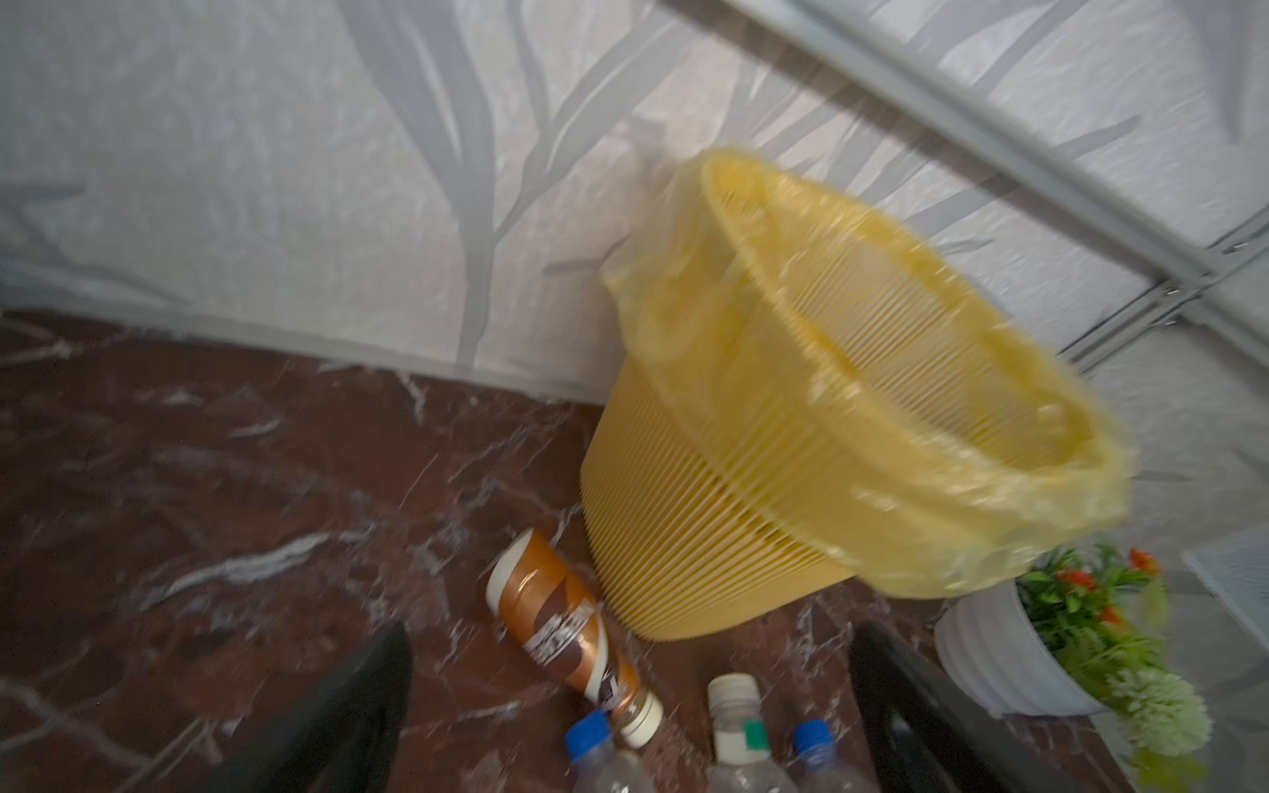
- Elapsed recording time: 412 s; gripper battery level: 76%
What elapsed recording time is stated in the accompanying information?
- The stated elapsed recording time is 412 s.
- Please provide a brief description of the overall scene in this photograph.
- A yellow ribbed bin with a translucent yellow liner stands on a dark reddish-brown, marble-patterned surface, in front of a pale wall decorated with grey plant motifs. Several bottles lie or stand near it, including one with a brown and white wrapper, and a white pot of flowers and foliage is at the right. Two dark, blurred gripper fingers appear at the lower edge.
- What's the biggest dimension of the brown-swirl bottle seen at x=570, y=632?
- approx. 7 inches
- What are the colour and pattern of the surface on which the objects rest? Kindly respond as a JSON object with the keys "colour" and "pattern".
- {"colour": "dark reddish-brown", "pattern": "marble-like with pale veins"}
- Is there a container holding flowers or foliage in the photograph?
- Yes, a container holding flowers and foliage is visible.
